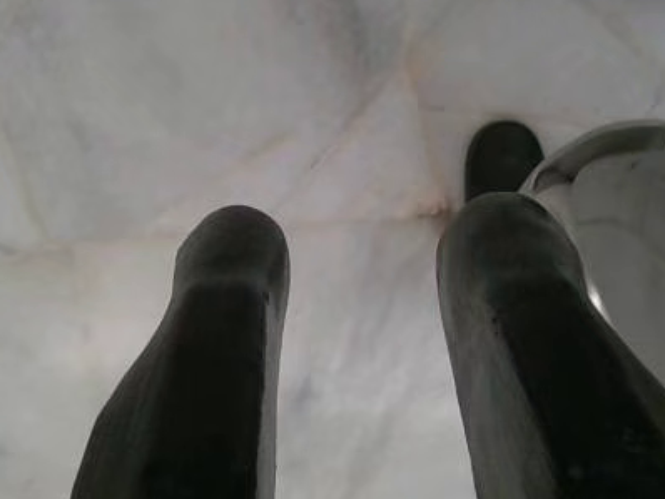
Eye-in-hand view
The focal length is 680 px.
Say whether the spot at (x=366, y=319) is located less than 100 cm from the camera that shot this.
Yep
Say whether the spot at (x=99, y=231) is located less than 100 cm from the camera that shot this.
Yep
Say whether the spot at (x=139, y=174) is located less than 30 cm from the camera that shot this.
Nope
